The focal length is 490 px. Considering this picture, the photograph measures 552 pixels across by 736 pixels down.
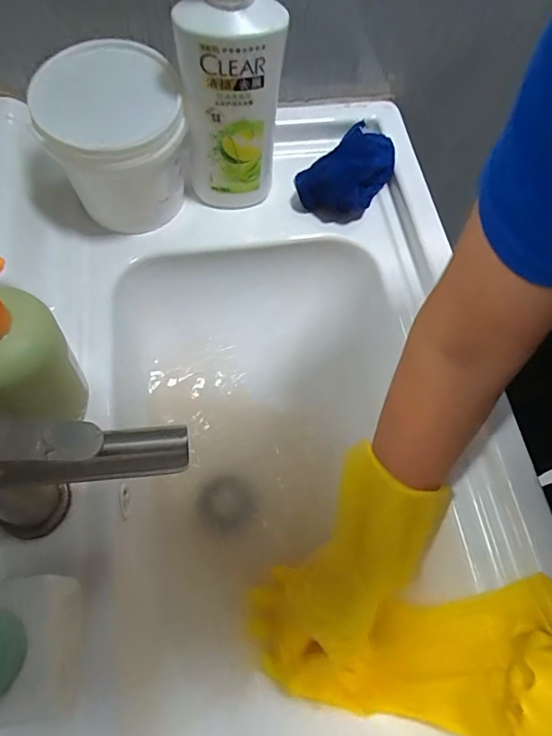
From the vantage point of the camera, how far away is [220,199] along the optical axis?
0.510 metres

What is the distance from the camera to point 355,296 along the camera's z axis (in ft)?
1.780

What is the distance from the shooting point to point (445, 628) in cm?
38.9

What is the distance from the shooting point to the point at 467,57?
0.542m

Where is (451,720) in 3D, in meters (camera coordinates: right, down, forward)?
(0.131, 0.263, 0.371)

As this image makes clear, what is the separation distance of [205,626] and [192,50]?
50.2 centimetres

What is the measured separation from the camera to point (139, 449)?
0.296 metres

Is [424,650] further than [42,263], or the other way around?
[42,263]

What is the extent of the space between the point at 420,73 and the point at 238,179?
0.825 ft

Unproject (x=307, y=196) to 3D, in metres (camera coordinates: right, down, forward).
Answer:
(0.034, -0.183, 0.523)

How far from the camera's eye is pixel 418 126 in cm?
60.4

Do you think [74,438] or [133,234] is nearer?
[74,438]

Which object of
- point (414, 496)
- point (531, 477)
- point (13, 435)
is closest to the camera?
point (13, 435)

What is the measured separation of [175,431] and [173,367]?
26.0 centimetres

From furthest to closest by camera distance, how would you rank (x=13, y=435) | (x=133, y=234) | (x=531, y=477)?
(x=133, y=234)
(x=531, y=477)
(x=13, y=435)

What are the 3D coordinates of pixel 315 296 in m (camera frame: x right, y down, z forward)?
(0.043, -0.080, 0.545)

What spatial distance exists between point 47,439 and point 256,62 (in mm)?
327

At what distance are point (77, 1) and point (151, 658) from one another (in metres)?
0.583

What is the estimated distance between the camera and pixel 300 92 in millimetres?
549

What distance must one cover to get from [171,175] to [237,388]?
235 millimetres

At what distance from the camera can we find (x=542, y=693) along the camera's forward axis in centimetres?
30.3

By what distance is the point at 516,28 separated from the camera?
1.708 ft

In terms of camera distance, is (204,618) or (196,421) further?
(196,421)
